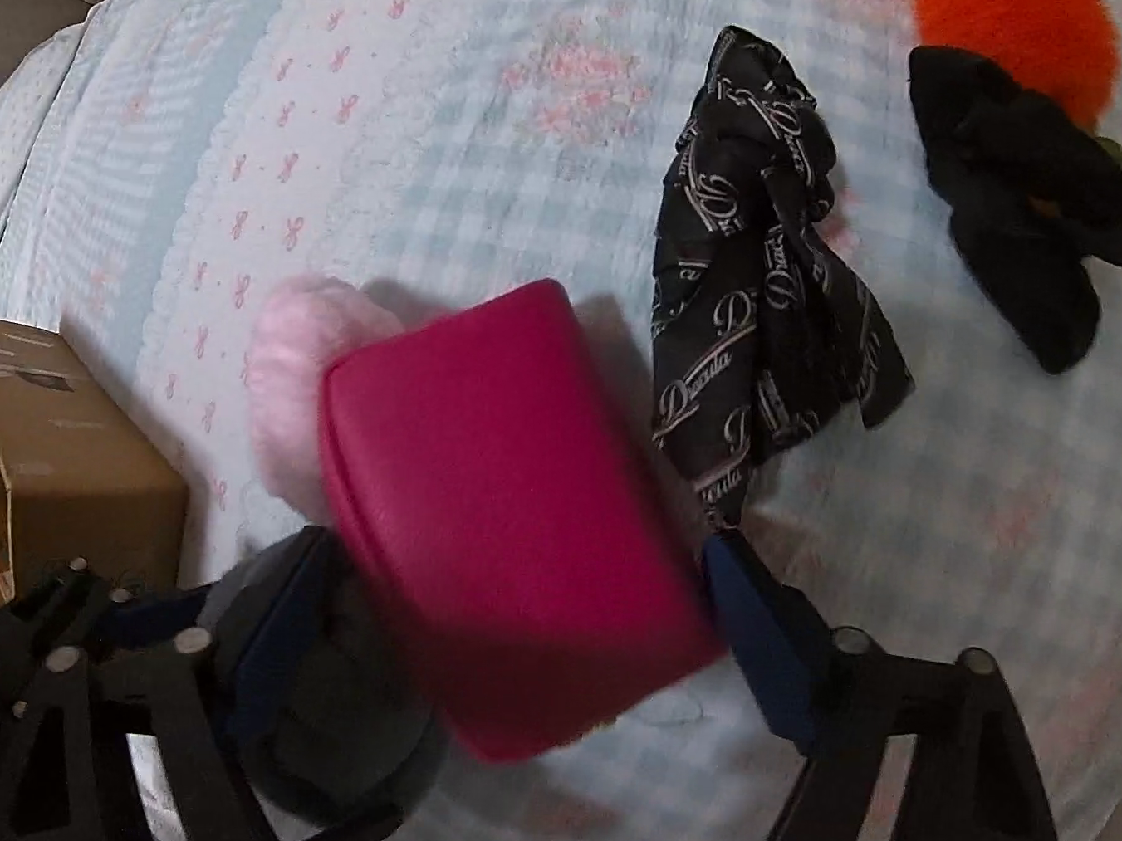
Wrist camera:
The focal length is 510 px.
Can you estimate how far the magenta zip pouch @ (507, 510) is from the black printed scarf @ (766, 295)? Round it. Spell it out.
Six centimetres

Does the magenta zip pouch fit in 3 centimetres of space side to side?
Nope

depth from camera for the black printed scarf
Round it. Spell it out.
Nine centimetres

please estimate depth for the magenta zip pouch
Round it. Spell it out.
Nine centimetres

